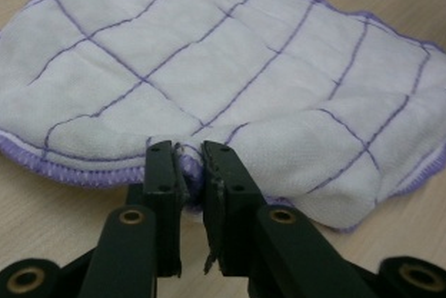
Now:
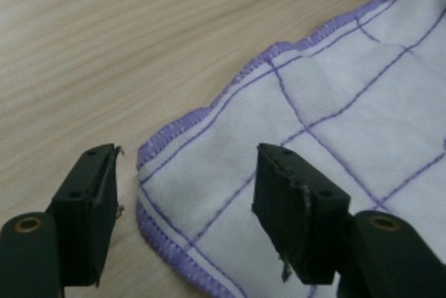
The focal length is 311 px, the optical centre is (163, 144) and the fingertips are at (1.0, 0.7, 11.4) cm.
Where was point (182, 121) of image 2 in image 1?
out of view
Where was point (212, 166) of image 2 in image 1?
[2, 66]
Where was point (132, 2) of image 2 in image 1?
out of view
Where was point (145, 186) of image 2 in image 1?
out of view
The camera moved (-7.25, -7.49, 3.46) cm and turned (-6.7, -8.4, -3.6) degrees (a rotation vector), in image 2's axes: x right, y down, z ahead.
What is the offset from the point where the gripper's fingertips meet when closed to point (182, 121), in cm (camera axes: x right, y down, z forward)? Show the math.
Match in image 1: out of view, so can't triangulate
Depth ≈ 14.3 cm
Right of the camera = (x − centre x) × depth / focal length = (182 − 163) × 14.3 / 311 = 0.9 cm
Down from the camera = (y − centre y) × depth / focal length = (121 − 144) × 14.3 / 311 = -1.1 cm
Offset = (right, down, depth) − fingertips = (0.9, -1.1, 14.3) − (1.0, 0.7, 11.4) = (-0.1, -1.8, 2.9) cm
Would the fingertips close on that exact spot? no
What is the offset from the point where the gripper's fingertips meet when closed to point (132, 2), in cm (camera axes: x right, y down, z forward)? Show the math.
Match in image 1: out of view, so can't triangulate
Depth ≈ 17.4 cm
Right of the camera = (x − centre x) × depth / focal length = (132 − 163) × 17.4 / 311 = -1.7 cm
Down from the camera = (y − centre y) × depth / focal length = (2 − 144) × 17.4 / 311 = -7.9 cm
Offset = (right, down, depth) − fingertips = (-1.7, -7.9, 17.4) − (1.0, 0.7, 11.4) = (-2.7, -8.6, 6.0) cm
Would the fingertips close on that exact spot? no
